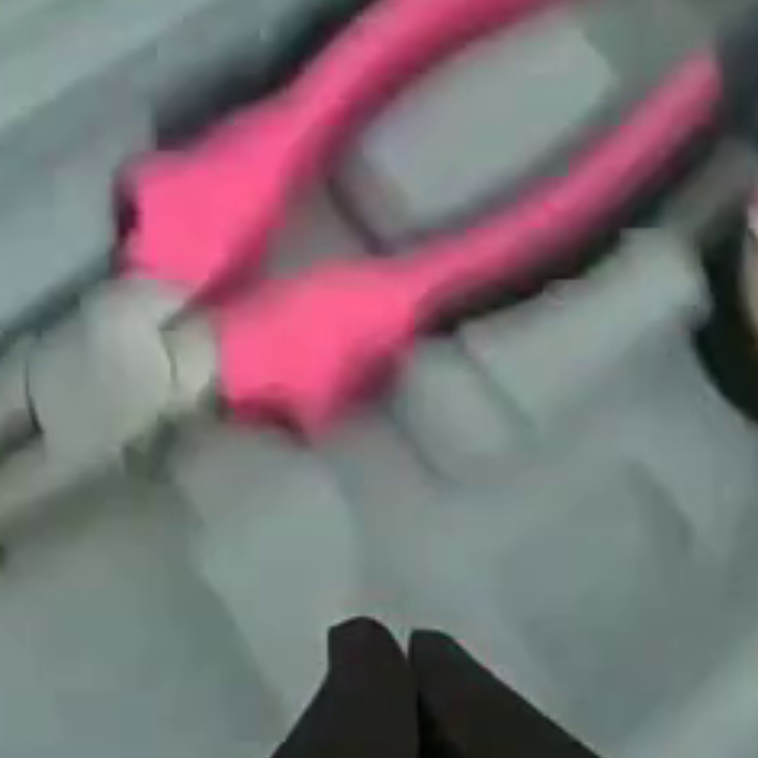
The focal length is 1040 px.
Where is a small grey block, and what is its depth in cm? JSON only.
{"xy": [493, 117], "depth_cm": 16.5}
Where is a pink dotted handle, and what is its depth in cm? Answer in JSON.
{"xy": [207, 191], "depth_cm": 15.3}
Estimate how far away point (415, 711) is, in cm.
8.5
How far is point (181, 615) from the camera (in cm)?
15.9
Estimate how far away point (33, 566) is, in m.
0.157
